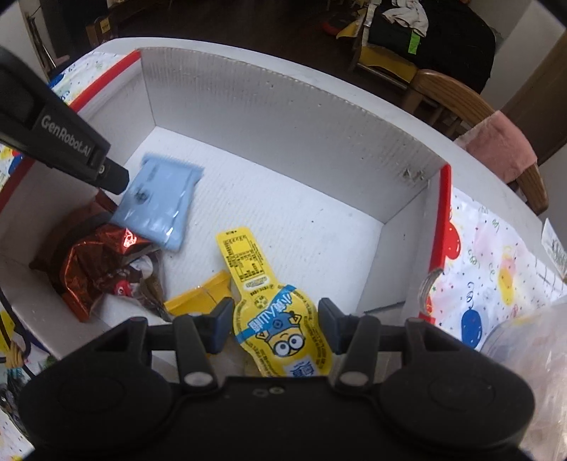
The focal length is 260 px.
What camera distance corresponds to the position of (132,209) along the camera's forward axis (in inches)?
7.59

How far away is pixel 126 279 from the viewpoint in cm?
16.8

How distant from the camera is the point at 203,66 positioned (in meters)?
0.176

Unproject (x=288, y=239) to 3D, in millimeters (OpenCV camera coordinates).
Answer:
(11, -2, 237)

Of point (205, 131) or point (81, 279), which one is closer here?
point (81, 279)

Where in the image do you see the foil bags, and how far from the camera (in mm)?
(96,262), 163 mm

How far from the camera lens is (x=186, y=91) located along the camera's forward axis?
204 millimetres

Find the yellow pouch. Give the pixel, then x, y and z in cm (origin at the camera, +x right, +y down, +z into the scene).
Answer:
[273, 312], at (-0.2, 4.0, 14.5)

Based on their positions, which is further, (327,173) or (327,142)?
(327,173)

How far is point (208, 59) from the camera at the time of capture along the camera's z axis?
17.0 centimetres

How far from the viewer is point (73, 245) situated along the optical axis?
5.95 inches

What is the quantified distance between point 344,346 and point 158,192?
0.190 metres

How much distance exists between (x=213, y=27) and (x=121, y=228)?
7.533ft

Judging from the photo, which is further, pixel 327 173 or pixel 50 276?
pixel 327 173

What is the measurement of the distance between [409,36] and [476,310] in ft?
5.254

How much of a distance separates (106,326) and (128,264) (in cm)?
6.5

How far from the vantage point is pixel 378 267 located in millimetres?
221

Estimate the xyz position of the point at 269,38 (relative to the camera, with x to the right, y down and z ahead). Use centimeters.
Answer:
(-5.5, -156.0, 159.1)

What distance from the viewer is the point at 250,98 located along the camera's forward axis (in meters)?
0.191
